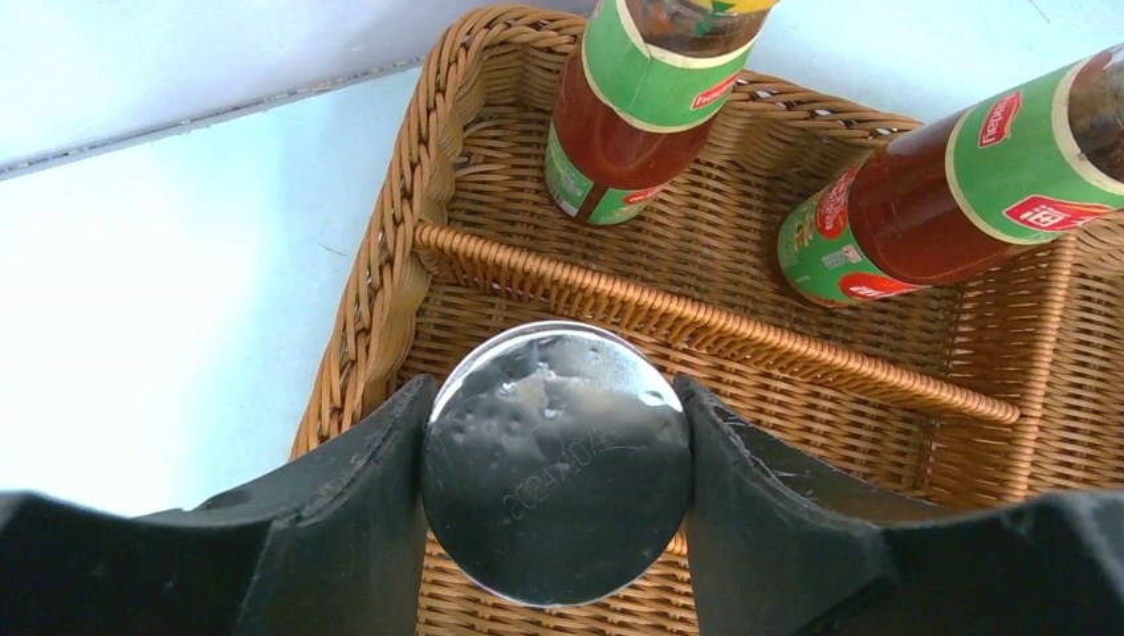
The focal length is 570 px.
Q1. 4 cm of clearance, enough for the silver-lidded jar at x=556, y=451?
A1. nope

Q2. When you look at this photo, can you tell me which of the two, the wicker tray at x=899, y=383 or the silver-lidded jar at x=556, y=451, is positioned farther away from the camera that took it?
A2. wicker tray

